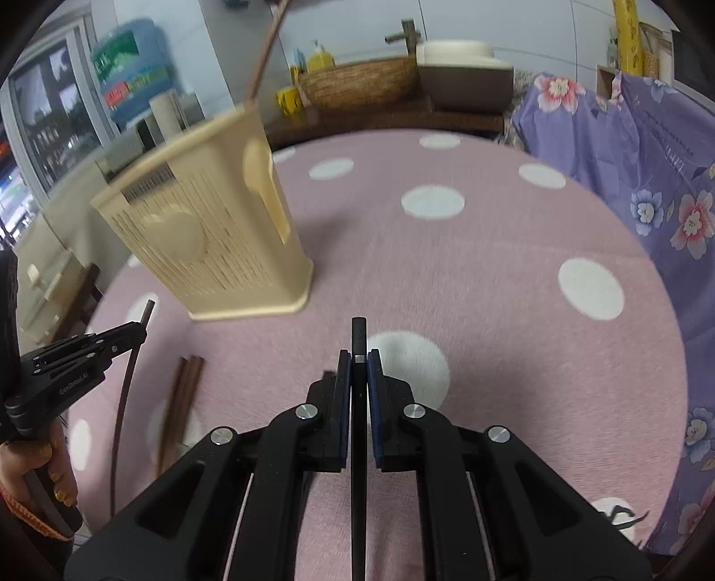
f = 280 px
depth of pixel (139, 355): 8.9 inches.
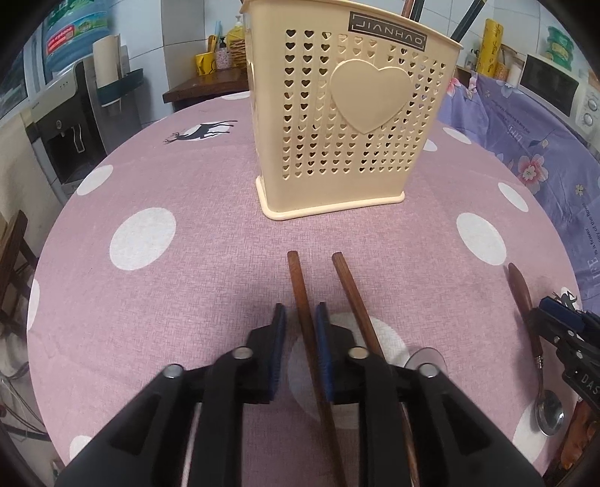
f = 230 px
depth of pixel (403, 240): 6.6 inches.
